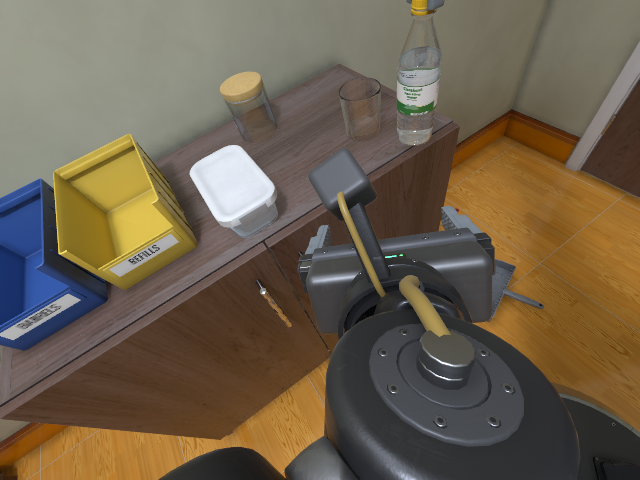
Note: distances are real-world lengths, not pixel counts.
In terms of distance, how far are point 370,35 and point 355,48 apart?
56 mm

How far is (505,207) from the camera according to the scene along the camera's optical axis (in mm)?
1382

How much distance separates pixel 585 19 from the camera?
1.110 metres

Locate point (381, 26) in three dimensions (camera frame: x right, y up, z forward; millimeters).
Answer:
(173, 601, 850)

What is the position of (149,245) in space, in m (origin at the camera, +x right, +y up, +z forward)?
(-0.272, -0.009, 0.483)

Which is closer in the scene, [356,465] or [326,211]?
[356,465]

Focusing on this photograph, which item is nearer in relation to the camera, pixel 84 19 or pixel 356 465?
pixel 356 465

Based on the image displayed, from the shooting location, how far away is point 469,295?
179 millimetres

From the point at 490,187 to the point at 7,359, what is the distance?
1707mm

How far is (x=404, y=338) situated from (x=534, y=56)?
5.666 feet

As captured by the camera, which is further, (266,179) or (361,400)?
(266,179)

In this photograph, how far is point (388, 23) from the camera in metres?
0.856

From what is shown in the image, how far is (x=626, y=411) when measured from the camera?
0.897m

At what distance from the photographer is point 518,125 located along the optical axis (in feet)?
5.058

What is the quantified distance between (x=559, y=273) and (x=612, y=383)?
15.32 inches

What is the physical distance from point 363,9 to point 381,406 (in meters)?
0.966

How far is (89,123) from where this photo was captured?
2.054 ft

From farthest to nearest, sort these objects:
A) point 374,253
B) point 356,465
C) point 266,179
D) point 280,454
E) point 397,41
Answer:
point 280,454 > point 397,41 > point 266,179 > point 374,253 > point 356,465

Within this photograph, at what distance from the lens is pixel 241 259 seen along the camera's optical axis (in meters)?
0.511

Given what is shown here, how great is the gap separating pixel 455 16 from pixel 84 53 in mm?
1033

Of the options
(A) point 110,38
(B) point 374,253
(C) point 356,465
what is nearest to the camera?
(C) point 356,465

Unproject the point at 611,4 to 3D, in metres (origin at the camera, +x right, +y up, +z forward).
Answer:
(0.996, 0.805, 1.033)

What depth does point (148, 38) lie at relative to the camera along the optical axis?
0.593m
